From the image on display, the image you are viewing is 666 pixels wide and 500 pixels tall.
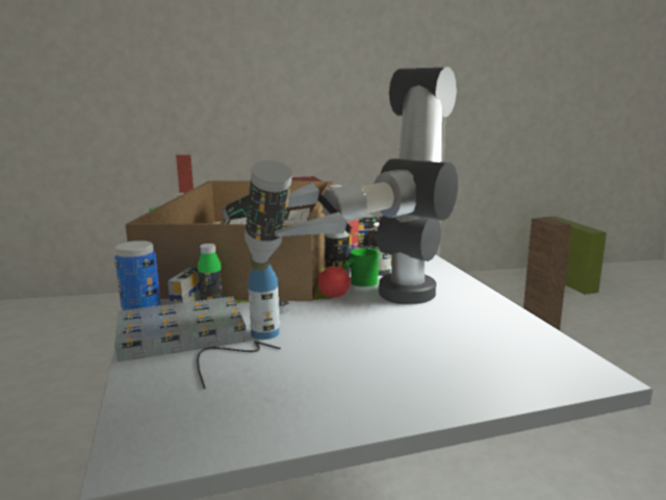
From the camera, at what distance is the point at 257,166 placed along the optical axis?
2.436 ft

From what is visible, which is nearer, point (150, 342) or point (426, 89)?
point (150, 342)

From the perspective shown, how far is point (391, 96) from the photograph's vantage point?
3.682ft

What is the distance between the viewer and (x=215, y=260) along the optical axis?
1144 mm

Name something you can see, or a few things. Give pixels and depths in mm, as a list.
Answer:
- bottle (209, 273): 1138 mm
- mug (363, 267): 1256 mm
- book (178, 328): 977 mm

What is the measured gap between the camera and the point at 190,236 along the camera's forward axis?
45.96 inches

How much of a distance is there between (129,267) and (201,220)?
59.0 centimetres

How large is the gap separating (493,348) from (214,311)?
52.5cm

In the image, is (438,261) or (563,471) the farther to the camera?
(563,471)

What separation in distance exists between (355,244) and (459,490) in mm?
999

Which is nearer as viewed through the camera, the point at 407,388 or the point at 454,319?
the point at 407,388

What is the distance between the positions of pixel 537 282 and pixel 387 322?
74.36 inches

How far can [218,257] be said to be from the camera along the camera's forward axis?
1.176 m

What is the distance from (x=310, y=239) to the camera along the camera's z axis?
1147 millimetres

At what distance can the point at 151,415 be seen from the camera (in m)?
0.776

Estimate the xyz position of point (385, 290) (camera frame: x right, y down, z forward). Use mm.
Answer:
(115, 87, 1176)

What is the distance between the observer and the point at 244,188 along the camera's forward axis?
1.729 metres

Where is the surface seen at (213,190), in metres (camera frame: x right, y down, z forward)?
(-0.380, -0.191, 1.739)
